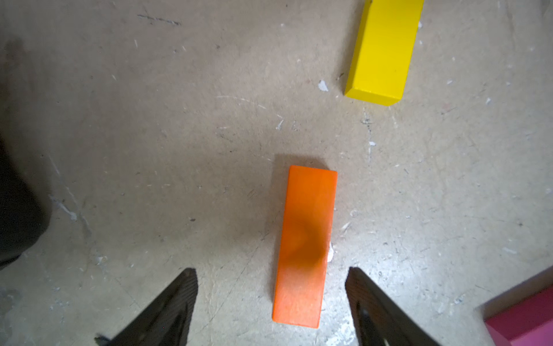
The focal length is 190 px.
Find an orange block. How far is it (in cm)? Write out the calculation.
Position in the image: (312, 183)
Opposite edges: (294, 324), (314, 168)
Size in pixels = √((314 − 294)² + (324 − 168)²) = 157 px
Real size ≈ 8.9 cm
Distance = focal length × real size / size in pixels = 190 × 8.9 / 157 = 10.8 cm
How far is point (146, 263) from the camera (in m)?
0.13
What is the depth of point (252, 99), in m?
0.13
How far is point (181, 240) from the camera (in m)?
0.13
